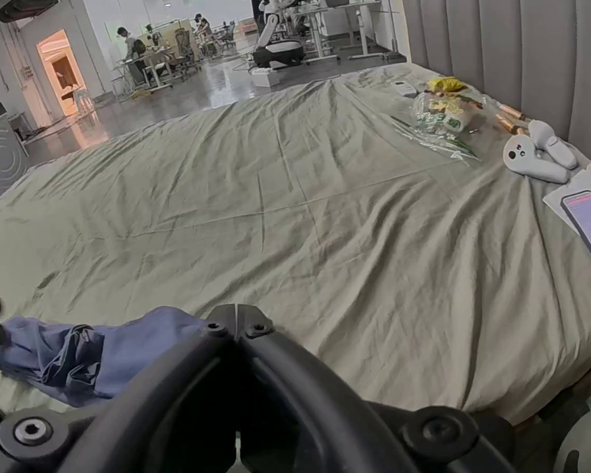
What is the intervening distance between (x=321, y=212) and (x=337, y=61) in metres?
3.716

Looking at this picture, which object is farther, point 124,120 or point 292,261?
point 124,120

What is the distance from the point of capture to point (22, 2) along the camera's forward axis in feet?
9.416

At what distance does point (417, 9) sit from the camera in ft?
2.598

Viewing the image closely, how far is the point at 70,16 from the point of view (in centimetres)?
409.8

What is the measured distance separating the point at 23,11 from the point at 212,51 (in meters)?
4.738

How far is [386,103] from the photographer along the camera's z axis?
0.743 m

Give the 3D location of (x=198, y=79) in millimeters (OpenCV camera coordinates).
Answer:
(-1663, -2772, 4540)

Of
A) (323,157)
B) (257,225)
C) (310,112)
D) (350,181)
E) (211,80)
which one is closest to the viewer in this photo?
(257,225)

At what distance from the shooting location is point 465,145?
0.511 metres

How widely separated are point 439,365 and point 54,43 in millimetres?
8541

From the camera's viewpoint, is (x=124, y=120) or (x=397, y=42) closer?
(x=397, y=42)

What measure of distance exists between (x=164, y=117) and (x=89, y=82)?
14.561 feet

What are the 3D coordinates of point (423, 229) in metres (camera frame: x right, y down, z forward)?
(0.180, -0.004, 0.399)

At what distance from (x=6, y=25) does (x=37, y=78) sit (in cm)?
173.7

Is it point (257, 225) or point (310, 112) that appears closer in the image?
point (257, 225)

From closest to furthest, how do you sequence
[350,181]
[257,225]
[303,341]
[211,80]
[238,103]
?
[303,341] < [257,225] < [350,181] < [238,103] < [211,80]

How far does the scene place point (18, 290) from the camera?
41.1 centimetres

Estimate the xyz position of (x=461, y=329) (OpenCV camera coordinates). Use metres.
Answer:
(0.178, 0.103, 0.283)

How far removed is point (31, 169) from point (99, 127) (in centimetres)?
338.9

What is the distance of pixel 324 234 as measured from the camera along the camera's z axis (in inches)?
16.93

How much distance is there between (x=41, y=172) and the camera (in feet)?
3.167

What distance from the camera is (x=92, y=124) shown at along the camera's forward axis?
4.001m
